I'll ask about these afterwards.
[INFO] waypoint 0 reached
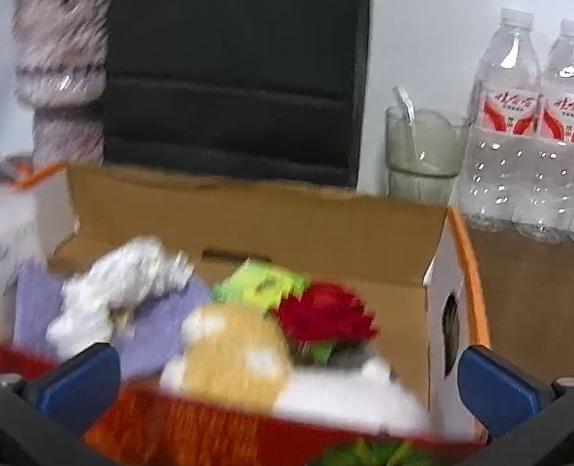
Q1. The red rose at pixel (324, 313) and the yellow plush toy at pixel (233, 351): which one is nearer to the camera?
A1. yellow plush toy

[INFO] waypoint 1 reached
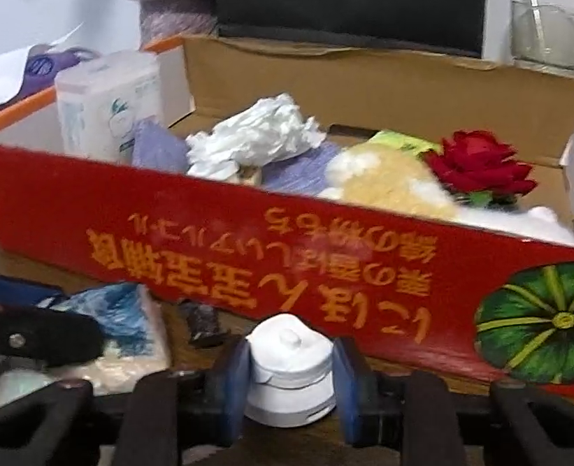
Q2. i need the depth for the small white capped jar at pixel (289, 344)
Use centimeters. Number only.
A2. 14

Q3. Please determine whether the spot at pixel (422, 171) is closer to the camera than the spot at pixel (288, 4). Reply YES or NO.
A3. YES

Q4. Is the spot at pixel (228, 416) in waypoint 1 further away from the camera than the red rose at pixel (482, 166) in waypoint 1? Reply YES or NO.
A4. NO

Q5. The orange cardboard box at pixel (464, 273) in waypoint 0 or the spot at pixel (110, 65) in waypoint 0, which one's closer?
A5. orange cardboard box at pixel (464, 273) in waypoint 0

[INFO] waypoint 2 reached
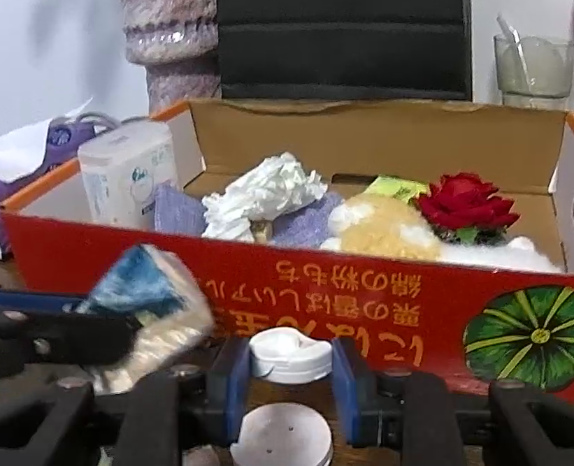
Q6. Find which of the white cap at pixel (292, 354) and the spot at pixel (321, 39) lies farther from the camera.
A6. spot at pixel (321, 39)

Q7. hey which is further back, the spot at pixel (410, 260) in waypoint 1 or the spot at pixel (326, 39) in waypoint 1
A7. spot at pixel (326, 39) in waypoint 1

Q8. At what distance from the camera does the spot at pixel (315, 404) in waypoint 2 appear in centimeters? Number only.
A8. 22

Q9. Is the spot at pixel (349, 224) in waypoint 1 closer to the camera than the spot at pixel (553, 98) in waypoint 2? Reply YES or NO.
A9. YES

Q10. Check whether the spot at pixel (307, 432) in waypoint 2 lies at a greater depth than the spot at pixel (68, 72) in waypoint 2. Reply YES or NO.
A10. NO

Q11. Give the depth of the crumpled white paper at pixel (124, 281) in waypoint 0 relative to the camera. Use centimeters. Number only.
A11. 30

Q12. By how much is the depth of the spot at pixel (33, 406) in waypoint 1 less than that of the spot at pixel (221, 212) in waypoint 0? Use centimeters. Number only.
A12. 33

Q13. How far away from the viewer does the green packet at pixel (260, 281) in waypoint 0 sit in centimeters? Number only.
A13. 35

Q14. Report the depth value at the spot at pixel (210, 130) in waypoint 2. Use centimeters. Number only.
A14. 45

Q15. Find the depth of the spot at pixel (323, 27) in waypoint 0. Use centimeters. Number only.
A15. 41

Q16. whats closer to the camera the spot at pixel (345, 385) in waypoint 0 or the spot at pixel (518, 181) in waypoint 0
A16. spot at pixel (345, 385) in waypoint 0

